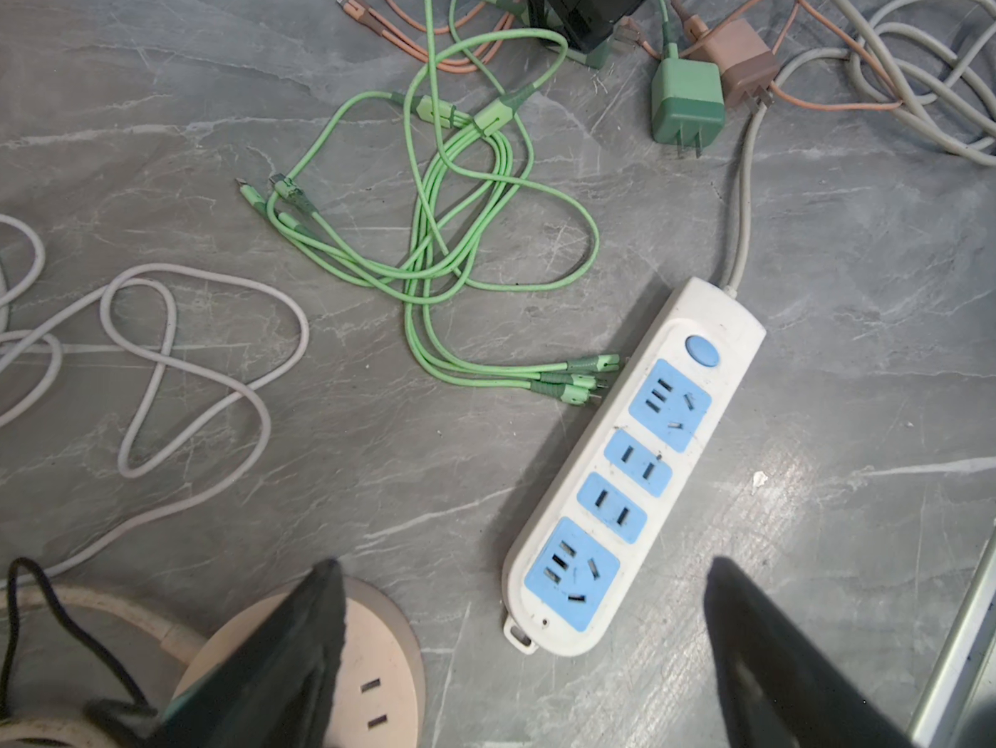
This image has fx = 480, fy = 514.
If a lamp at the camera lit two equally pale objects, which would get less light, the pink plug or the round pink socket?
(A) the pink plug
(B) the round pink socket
(A) the pink plug

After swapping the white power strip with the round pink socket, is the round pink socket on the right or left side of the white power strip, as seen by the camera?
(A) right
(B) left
(A) right

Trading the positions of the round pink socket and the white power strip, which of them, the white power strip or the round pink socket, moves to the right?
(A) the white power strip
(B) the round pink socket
(B) the round pink socket

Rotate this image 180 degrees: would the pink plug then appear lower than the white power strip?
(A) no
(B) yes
(B) yes

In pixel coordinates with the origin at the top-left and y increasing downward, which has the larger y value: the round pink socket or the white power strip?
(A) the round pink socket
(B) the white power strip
(A) the round pink socket

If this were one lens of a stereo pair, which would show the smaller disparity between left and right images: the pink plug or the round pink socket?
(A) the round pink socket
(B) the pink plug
(B) the pink plug

